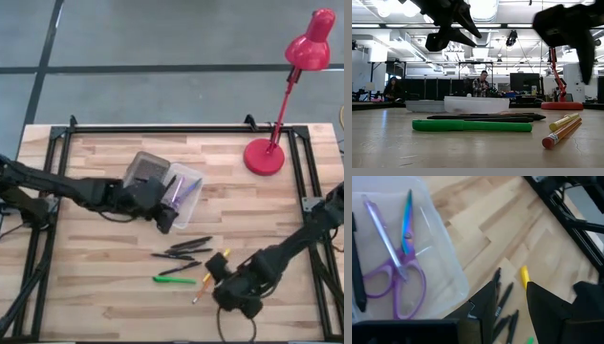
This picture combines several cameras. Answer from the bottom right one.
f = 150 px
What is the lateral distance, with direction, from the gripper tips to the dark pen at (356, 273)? 17.8 centimetres to the left
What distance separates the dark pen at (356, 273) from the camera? 17.8 centimetres
